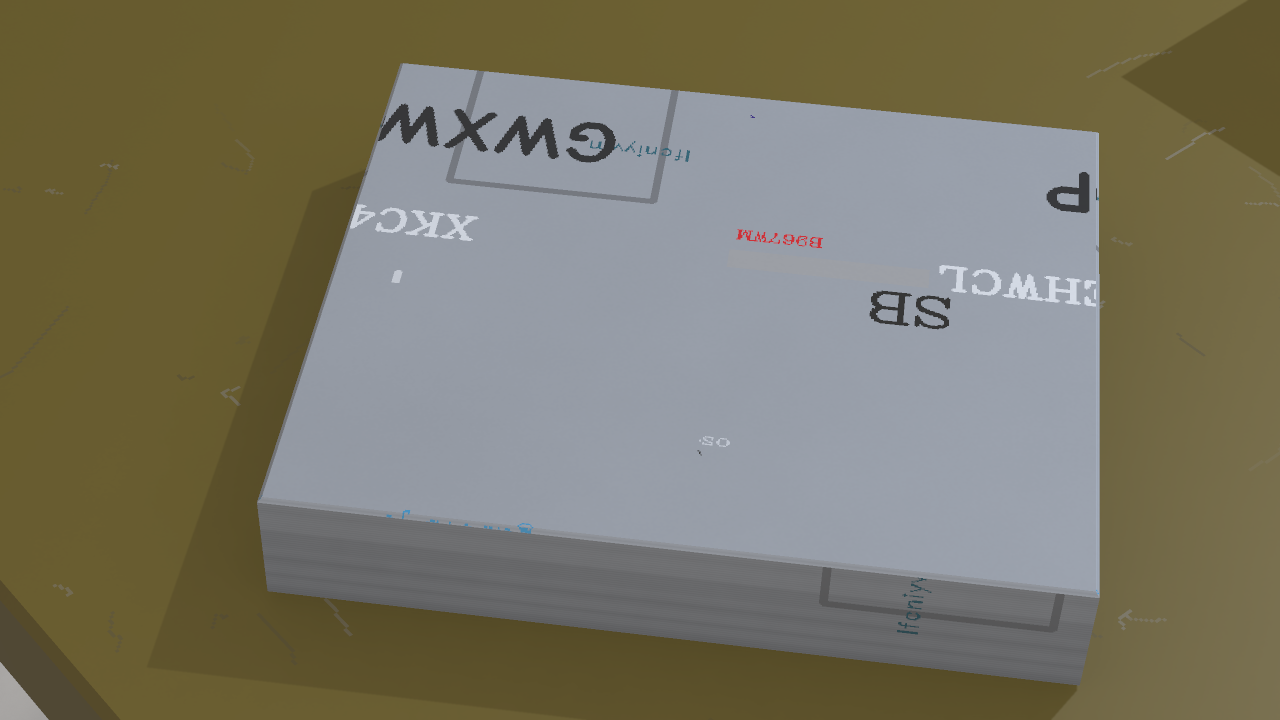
How far do you reckon the box at column 708, row 376 is from point column 811, row 246?
A: 65 millimetres
B: 31 millimetres
C: 95 millimetres
D: 45 millimetres
=> D
How far into the scene is the box at column 708, row 376, counting from the camera?
A: 494 millimetres
B: 1822 millimetres
C: 3496 millimetres
D: 949 millimetres
=> A
Point column 789, row 216 is how far from the camera?
A: 265 millimetres
B: 530 millimetres
=> B
Depth of point column 971, row 150 minus depth of point column 375, row 535?
A: 76 millimetres
B: 50 millimetres
=> A
I'm wondering how far point column 308, row 659 is from point column 375, row 535.
A: 6 millimetres
B: 60 millimetres
C: 27 millimetres
D: 13 millimetres
=> C
distance from camera to point column 417, row 428?
A: 238 millimetres
B: 482 millimetres
=> B
Estimate how far from the lens point column 308, row 659 is.
A: 236 millimetres
B: 58 millimetres
C: 475 millimetres
D: 117 millimetres
=> C
